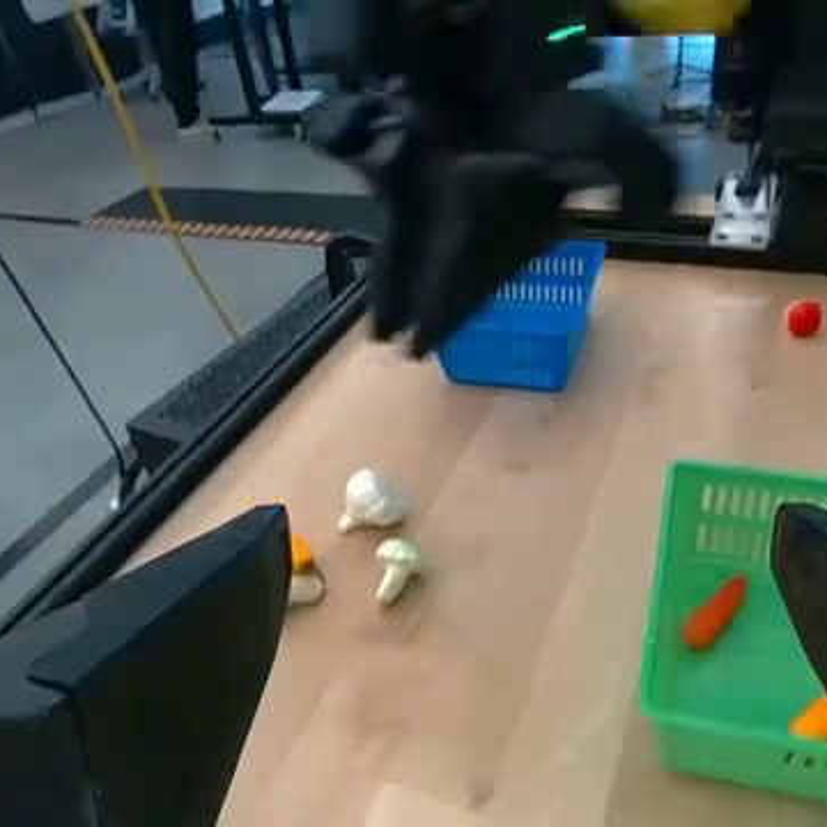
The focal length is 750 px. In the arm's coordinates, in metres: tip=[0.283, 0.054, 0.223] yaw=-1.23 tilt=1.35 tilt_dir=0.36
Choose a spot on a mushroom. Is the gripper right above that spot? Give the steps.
Mushroom: pixel (398, 552)
Where the gripper would land: below the picture
Error right in the picture ≈ -0.061 m
Error up in the picture ≈ 0.214 m
Picture right, in the arm's axes = (cos(yaw), sin(yaw)) = (cos(-1.23), sin(-1.23)) = (0.334, -0.942)
Picture up, in the arm's axes = (-sin(yaw), cos(yaw)) = (0.942, 0.334)
Move = error right × picture right + error up × picture up = -0.061 × (0.334, -0.942) + 0.214 × (0.942, 0.334) = (0.181, 0.129) m
Goal = tip + move = (0.283, 0.054) + (0.181, 0.129) = (0.464, 0.183) m
Distance to move = √(0.181² + 0.129²) = 0.222 m
Lined up (within 0.02 m)? 0.222 ≥ 0.02, so no
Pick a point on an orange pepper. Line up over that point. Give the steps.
Orange pepper: pixel (710, 619)
Where the gripper would land: below the picture
Error right in the picture ≈ 0.093 m
Error up in the picture ≈ 0.170 m
Picture right, in the arm's axes = (cos(yaw), sin(yaw)) = (cos(-1.23), sin(-1.23)) = (0.334, -0.942)
Picture up, in the arm's axes = (-sin(yaw), cos(yaw)) = (0.942, 0.334)
Move = error right × picture right + error up × picture up = 0.093 × (0.334, -0.942) + 0.170 × (0.942, 0.334) = (0.191, -0.031) m
Goal = tip + move = (0.283, 0.054) + (0.191, -0.031) = (0.474, 0.023) m
Distance to move = √(0.191² + (-0.031)²) = 0.193 m
Lined up to begin with (within 0.02 m)? 0.193 ≥ 0.02, so no
